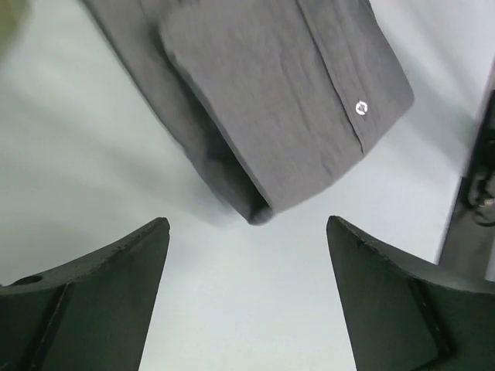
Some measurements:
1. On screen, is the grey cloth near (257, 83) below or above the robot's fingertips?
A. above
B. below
A
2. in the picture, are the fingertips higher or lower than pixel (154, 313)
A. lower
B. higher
B
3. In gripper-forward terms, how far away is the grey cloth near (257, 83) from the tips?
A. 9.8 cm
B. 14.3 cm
B
